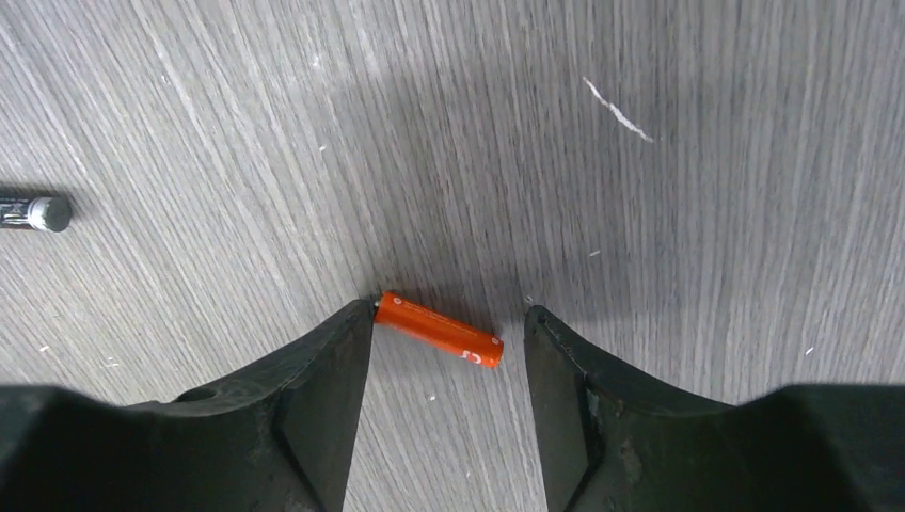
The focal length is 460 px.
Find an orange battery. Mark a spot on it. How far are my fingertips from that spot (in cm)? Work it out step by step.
Where the fingertips would meet: at (445, 309), depth ≈ 14.9 cm
Orange battery: at (444, 333), depth ≈ 14.8 cm
Forward = object depth − fingertip depth = 14.8 − 14.9 = -0.1 cm
Right of the fingertips ≈ 0.0 cm
Down from the fingertips ≈ 0.7 cm
Straight-line distance = √(forward² + right² + down²) = √((-0.1)² + 0.0² + 0.7²) = 0.7 cm
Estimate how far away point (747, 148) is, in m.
0.13
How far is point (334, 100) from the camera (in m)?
0.12
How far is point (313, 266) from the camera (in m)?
0.14
